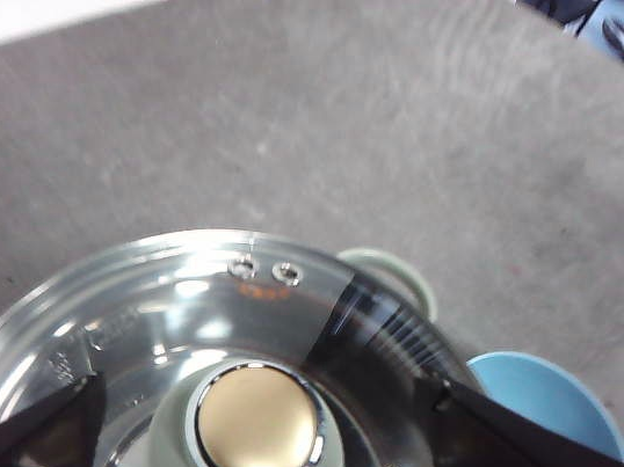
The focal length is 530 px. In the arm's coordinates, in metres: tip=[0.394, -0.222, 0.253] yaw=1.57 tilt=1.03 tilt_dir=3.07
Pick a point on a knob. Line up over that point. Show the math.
Knob: at (259, 430)
Where the gripper would land: (244, 452)
Gap right in the image ≈ 0.004 m
Gap up in the image ≈ 0.008 m
Image right, in the arm's axes = (cos(yaw), sin(yaw)) = (cos(1.57), sin(1.57)) = (0.001, 1.000)
Image up, in the arm's axes = (-sin(yaw), cos(yaw)) = (-1.000, 0.001)
Move = gap right * image right + gap up * image up = 0.004 * (0.001, 1.000) + 0.008 * (-1.000, 0.001) = (-0.008, 0.004) m
Goal = tip + move = (0.394, -0.222) + (-0.008, 0.004) = (0.386, -0.218) m
Distance to move = sqrt((-0.008)^2 + 0.004^2) = 0.009 m
Lined up before the move (within 0.02 m)? 0.009 < 0.02, so yes
